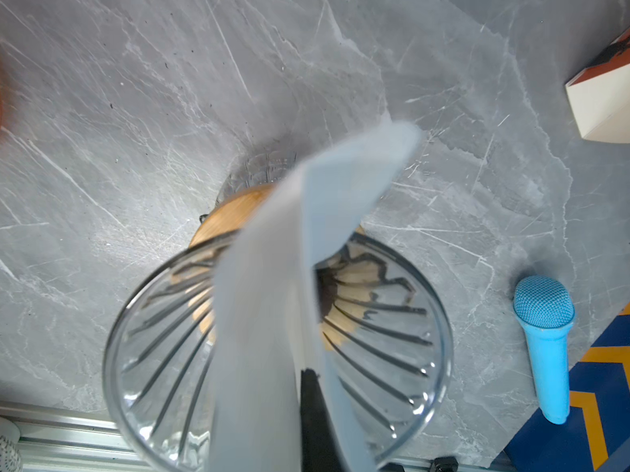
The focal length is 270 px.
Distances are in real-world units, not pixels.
distance the spot at (42, 413) to the spot at (615, 306): 668 millimeters
nearer item, the spot at (490, 282) vs the spot at (337, 150): The spot at (337, 150)
distance camera to the spot at (618, 198): 286 millimeters
the spot at (469, 177)/the spot at (615, 306) closer to camera: The spot at (469, 177)
distance between the spot at (490, 282) and the spot at (618, 198): 143 millimeters
Distance (the spot at (530, 153), the spot at (469, 177)): 57 millimeters
